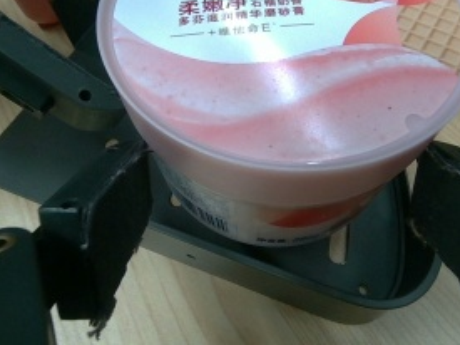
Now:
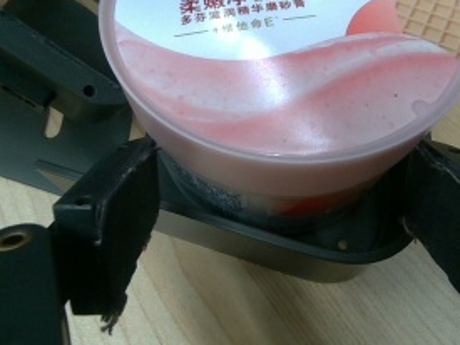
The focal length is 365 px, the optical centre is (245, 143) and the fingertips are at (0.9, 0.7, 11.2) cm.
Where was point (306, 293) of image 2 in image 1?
[331, 333]
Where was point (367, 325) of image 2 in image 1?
out of view
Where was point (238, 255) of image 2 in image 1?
[272, 295]
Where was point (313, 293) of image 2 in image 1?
[337, 334]
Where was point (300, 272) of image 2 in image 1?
[324, 312]
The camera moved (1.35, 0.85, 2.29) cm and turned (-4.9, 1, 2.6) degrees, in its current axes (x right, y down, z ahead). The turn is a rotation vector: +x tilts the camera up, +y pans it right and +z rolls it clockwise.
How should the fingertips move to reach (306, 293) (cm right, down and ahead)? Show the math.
Match in image 1: (331, 333)
Lens distortion: small
Corrected for the turn = (331, 333) rotated by (4.9, -1, -2.6) degrees = (329, 291)
Parallax in x = 329 − 306 = 23 px
Pixels from centre = 329 − 245 = 84 px
Depth = (focal length × move right − pixels from centre × move ahead) ÷ parallax = (365 × 1.35 − 84 × 2.29) ÷ 23 = (492.75 − 192.36) ÷ 23 = 300.39 ÷ 23 = 13.1 cm
Right of the camera = (x − centre x) × depth ÷ focal length = (306 − 245) × 13.1 ÷ 365 = 2.2 cm
Down from the camera = (y − centre y) × depth ÷ focal length = (293 − 143) × 13.1 ÷ 365 = 5.4 cm
Offset = (right, down, depth) − fingertips = (2.2, 5.4, 13.1) − (0.9, 0.7, 11.2) = (1.3, 4.7, 1.9) cm
Between the fingers? no
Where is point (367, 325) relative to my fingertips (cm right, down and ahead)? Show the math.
Match in image 1: out of view, so can't triangulate
Depth by eye ≈ 12.7 cm
Right of the camera = (x − centre x) × depth ÷ focal length = (367 − 245) × 12.7 ÷ 365 = 4.2 cm
Down from the camera = (y − centre y) × depth ÷ focal length = (325 − 143) × 12.7 ÷ 365 = 6.3 cm
Offset = (right, down, depth) − fingertips = (4.2, 6.3, 12.7) − (0.9, 0.7, 11.2) = (3.3, 5.6, 1.5) cm
Between the fingers? no
